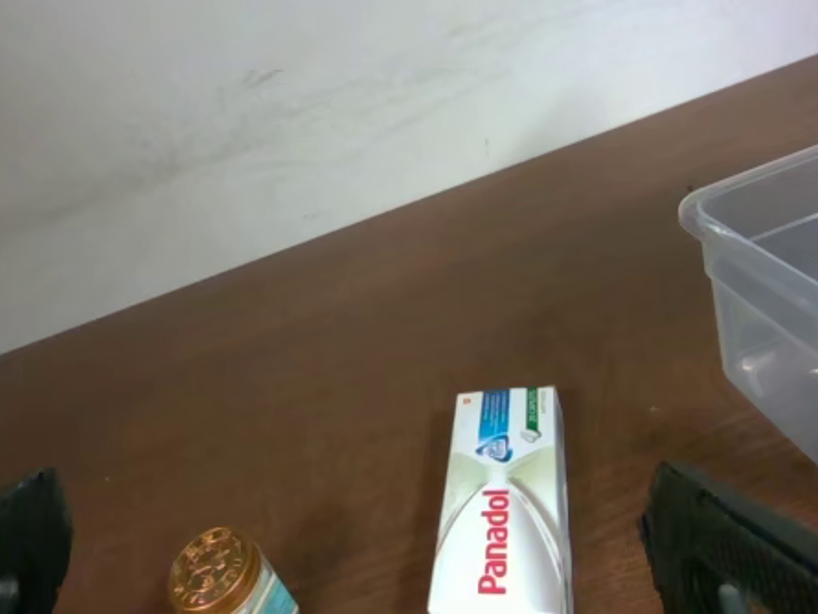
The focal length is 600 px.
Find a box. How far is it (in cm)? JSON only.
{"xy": [500, 556], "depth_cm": 23.4}
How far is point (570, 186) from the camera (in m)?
0.536
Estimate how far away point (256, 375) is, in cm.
45.2
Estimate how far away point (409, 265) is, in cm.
51.5
